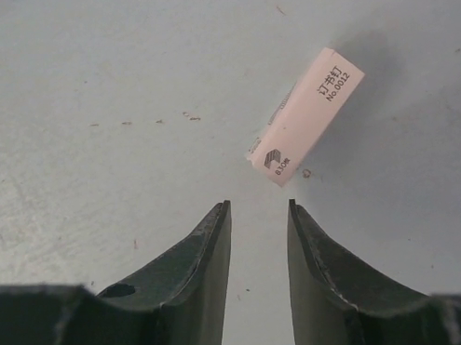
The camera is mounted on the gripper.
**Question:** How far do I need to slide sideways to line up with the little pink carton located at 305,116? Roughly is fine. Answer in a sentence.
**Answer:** The arm's lateral step to align the jaws with the little pink carton located at 305,116 is 2 centimeters right.

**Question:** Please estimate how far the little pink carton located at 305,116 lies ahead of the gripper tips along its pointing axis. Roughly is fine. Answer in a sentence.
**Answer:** Moving straight along its axis, the tool tip reaches the level of the little pink carton located at 305,116 after 3 centimeters.

